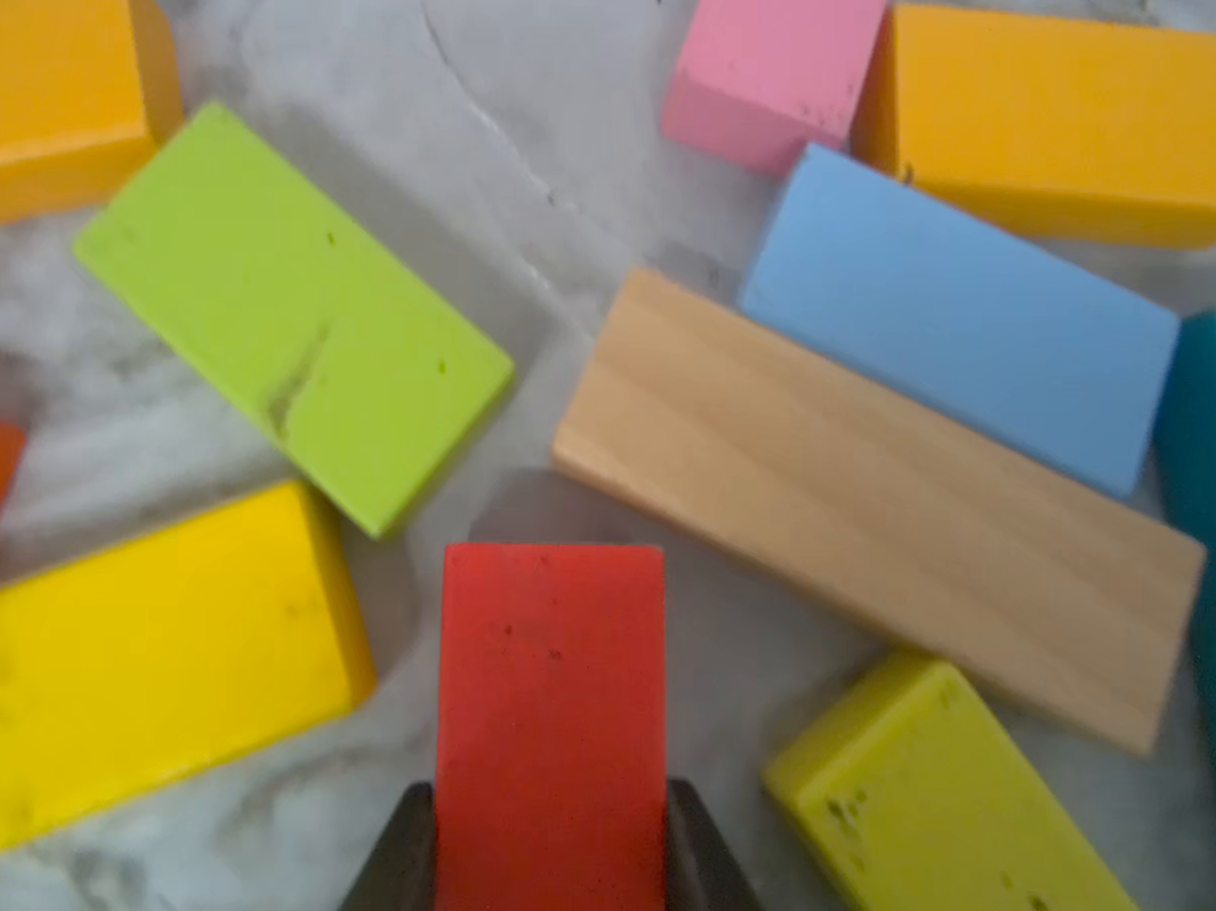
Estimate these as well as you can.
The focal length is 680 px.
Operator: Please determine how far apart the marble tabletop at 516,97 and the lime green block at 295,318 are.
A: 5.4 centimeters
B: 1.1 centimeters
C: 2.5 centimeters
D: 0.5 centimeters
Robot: A
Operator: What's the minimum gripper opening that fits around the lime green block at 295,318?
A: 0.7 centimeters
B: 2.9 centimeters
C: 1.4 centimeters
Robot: B
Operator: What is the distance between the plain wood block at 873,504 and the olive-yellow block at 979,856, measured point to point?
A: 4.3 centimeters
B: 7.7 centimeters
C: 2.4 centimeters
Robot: A
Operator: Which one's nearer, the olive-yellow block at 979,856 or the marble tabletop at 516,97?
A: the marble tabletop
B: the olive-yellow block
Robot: B
